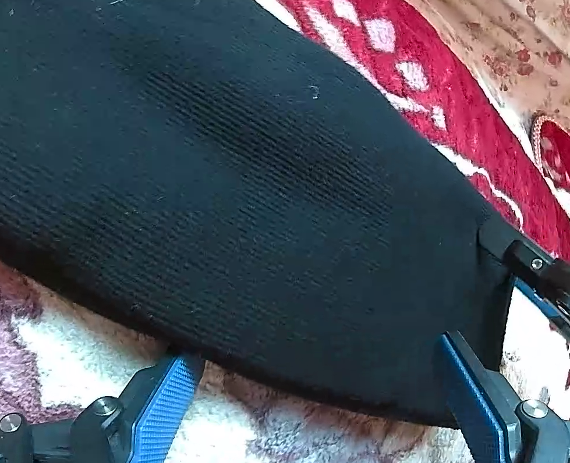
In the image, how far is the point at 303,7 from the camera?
0.15 metres

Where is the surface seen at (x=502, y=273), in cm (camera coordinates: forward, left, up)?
(16.7, -11.7, -2.2)

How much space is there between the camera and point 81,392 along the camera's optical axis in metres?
0.10

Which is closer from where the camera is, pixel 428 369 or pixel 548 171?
pixel 428 369

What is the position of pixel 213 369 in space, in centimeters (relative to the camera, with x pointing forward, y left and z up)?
(11.9, 2.6, -4.8)

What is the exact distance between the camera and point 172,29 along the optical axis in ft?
0.33

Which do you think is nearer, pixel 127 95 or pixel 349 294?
pixel 127 95

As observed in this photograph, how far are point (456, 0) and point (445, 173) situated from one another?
32.6 cm

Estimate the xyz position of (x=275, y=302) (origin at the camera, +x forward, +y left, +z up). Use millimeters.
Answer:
(111, 3, -22)

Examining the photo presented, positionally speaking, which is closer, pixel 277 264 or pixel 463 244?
pixel 277 264

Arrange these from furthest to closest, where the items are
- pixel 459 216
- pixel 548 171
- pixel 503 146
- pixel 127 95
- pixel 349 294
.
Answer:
pixel 548 171 > pixel 503 146 > pixel 459 216 > pixel 349 294 > pixel 127 95

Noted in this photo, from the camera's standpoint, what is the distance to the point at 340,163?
0.406 ft

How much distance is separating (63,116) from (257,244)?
7.1 cm

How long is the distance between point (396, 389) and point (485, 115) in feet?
0.72

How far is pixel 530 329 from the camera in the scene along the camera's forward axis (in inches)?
9.15

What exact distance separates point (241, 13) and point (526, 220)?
250 mm

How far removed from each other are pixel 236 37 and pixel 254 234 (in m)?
0.07

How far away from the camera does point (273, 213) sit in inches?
4.47

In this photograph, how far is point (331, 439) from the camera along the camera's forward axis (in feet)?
0.46

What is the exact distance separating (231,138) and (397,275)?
0.268 feet

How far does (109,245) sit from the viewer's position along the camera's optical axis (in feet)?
0.29

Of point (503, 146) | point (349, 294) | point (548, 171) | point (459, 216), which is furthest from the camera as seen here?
point (548, 171)

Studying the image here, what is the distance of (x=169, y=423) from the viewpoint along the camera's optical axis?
0.278 feet
